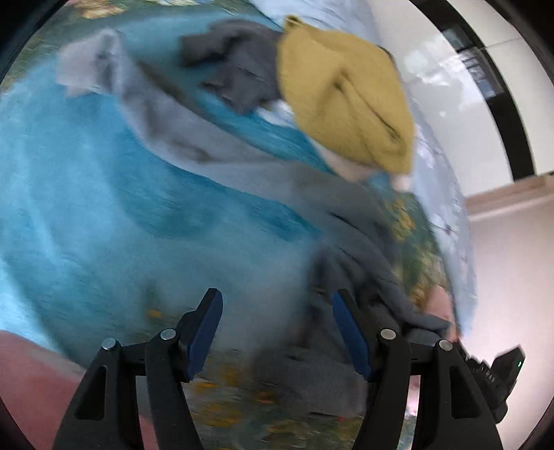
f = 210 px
Please report the distance between the lens and the point at [269, 178]. (Unit: mm) No need to be exact. Answer in JSON.
Answer:
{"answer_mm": 227}
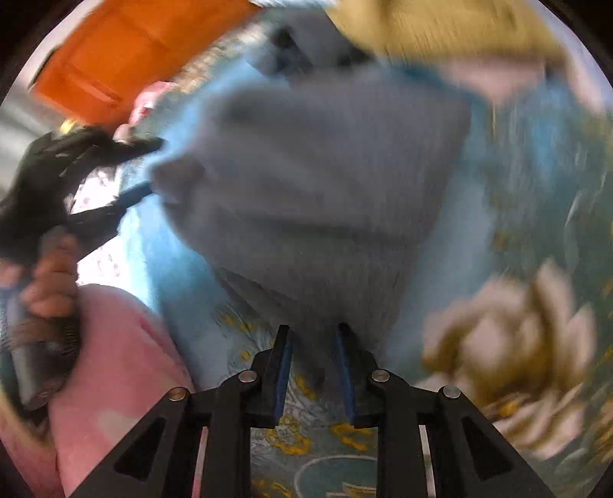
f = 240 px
Please report the distance between the lens and the point at [452, 187]. (Unit: mm) No need to be exact. Answer in JSON.
Answer:
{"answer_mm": 139}
